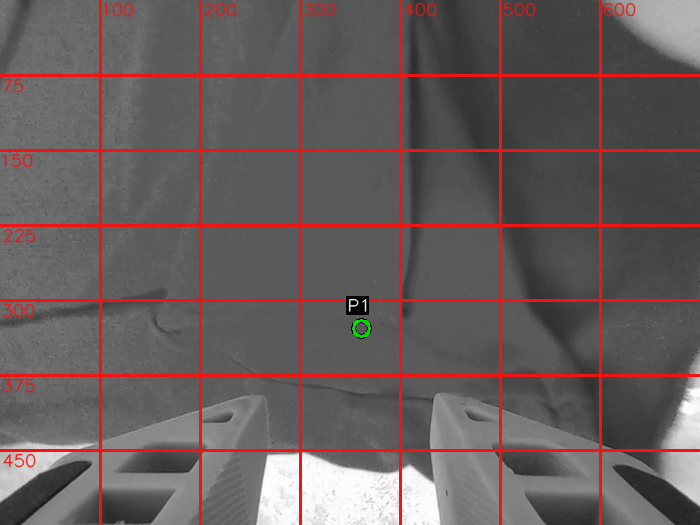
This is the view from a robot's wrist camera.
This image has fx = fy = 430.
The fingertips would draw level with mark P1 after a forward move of 8.1 cm.
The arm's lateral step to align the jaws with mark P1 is 0.4 cm right.
